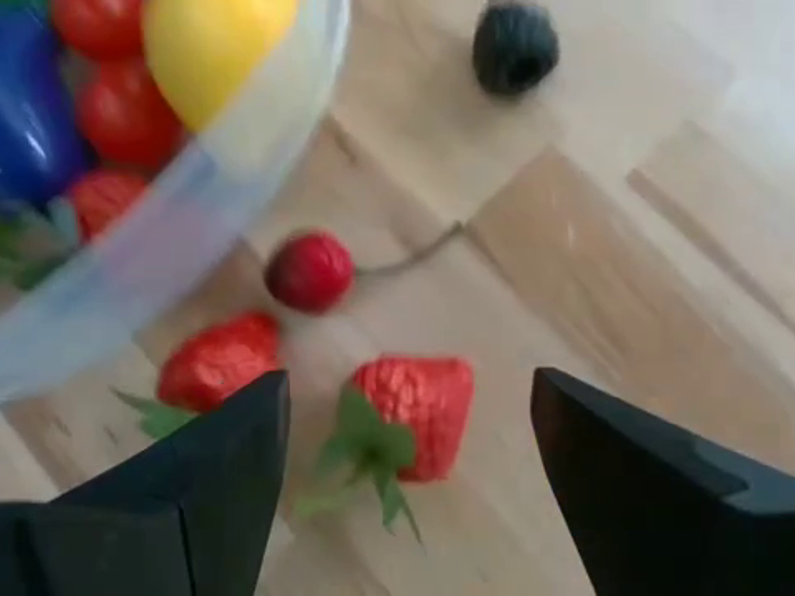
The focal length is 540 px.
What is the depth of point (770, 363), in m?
0.138
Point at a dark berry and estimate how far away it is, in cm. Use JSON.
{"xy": [515, 40], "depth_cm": 13.9}
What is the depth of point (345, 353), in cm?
15.1
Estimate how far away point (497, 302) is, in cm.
14.8
